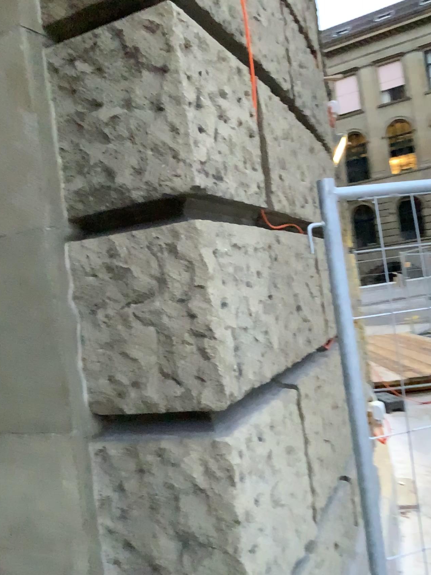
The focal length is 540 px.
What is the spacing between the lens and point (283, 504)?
1.48 m

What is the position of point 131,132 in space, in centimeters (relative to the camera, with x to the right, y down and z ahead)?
(-20, -37, 128)

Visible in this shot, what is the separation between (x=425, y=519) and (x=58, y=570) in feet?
9.79

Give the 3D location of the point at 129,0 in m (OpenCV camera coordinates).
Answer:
(-0.21, -0.71, 1.31)

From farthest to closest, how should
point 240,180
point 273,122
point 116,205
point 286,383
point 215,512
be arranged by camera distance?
point 273,122, point 286,383, point 240,180, point 116,205, point 215,512

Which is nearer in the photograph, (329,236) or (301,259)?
(329,236)

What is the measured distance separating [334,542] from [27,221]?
1.57 metres

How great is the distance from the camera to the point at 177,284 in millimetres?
1246

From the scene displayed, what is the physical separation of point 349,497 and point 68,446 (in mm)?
1360

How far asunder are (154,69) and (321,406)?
133 centimetres

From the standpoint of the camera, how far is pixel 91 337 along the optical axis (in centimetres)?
136

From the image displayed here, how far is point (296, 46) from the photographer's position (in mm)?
2508

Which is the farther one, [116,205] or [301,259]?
[301,259]

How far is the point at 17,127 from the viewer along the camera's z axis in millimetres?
1343

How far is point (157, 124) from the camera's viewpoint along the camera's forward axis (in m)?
1.26

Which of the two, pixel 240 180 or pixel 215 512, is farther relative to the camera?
pixel 240 180

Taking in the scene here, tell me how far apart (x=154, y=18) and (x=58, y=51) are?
0.95ft

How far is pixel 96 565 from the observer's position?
1.35m

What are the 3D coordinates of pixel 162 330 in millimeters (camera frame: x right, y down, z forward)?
(-126, 100, 1275)

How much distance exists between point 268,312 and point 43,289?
0.64m

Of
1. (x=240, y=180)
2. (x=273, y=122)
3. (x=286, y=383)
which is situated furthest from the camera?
(x=273, y=122)

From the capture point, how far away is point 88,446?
138 cm

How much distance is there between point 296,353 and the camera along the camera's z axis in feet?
6.04
